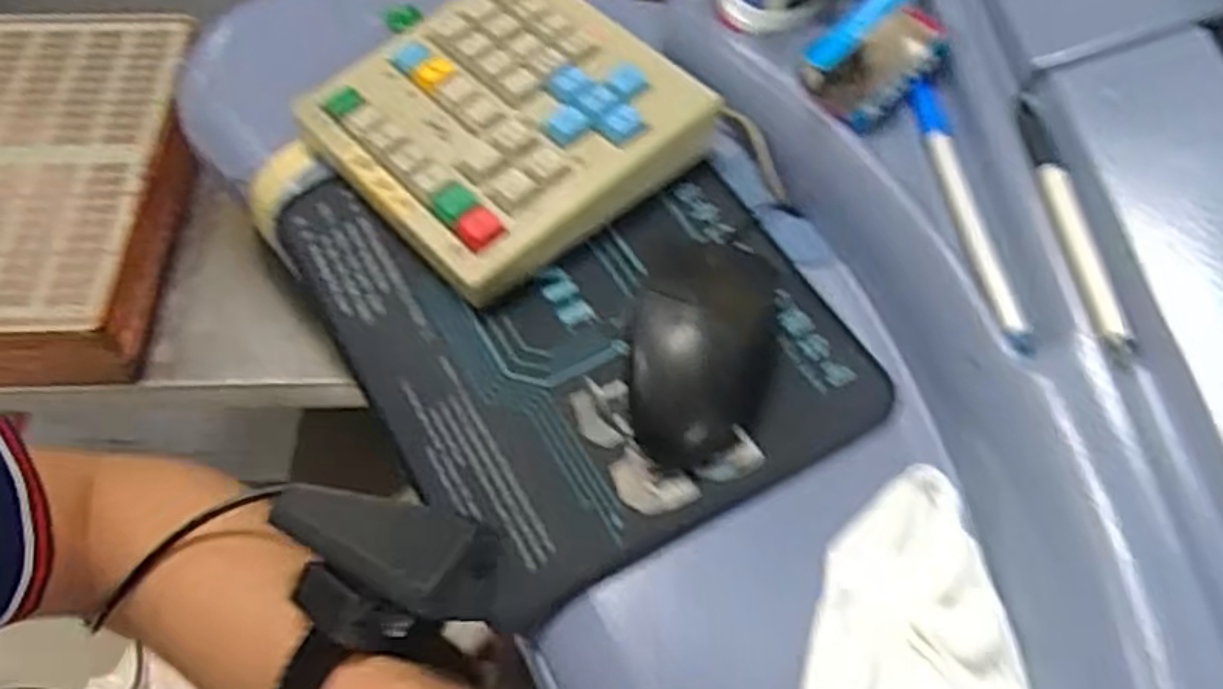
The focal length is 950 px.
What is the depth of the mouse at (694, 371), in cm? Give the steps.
Endpoints: (699, 242), (693, 470)
Physical size ≈ 9.9 cm
Size in pixels = sqrt((699 - 693)^2 + (470 - 242)^2) = 228 px
Distance = focal length * physical size / size in pixels = 950 * 9.9 / 228 = 41.2 cm
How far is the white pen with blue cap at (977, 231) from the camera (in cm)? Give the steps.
Endpoints: (915, 81), (1026, 354)
Physical size ≈ 12.9 cm
Size in pixels = sqrt((1026 - 915)^2 + (354 - 81)^2) = 295 px
Distance = focal length * physical size / size in pixels = 950 * 12.9 / 295 = 41.5 cm
